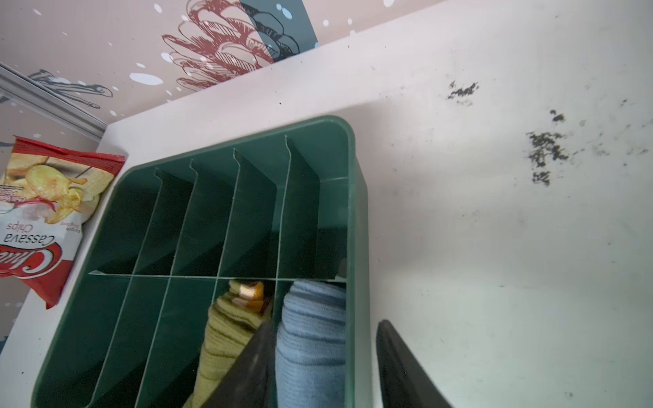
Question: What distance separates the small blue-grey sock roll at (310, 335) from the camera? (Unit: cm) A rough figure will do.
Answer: 14 cm

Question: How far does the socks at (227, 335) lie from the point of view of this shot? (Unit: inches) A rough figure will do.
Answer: 6 in

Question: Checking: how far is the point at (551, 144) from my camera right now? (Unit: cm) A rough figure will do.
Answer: 19 cm

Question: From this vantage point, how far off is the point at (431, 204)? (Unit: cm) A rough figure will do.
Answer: 21 cm

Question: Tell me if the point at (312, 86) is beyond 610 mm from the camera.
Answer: no

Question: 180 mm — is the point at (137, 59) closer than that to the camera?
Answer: no

